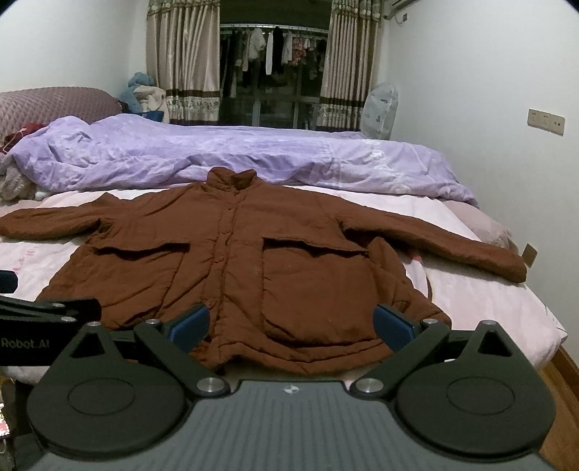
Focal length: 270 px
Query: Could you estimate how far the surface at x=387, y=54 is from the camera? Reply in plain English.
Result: The surface at x=387, y=54 sits about 7ft away.
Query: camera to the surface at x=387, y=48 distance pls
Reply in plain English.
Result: Around 7ft.
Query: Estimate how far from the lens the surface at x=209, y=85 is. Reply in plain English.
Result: Looks like 7ft.
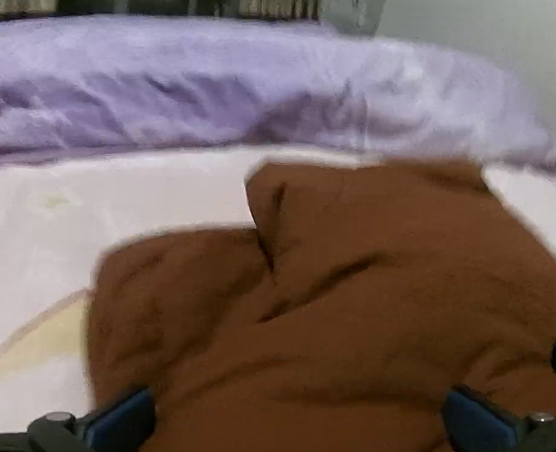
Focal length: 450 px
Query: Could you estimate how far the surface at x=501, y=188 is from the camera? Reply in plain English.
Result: The surface at x=501, y=188 sits about 2ft away.
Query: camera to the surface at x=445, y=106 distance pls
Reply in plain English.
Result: Around 2ft.
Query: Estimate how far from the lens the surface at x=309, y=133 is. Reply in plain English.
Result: Looks like 2ft.
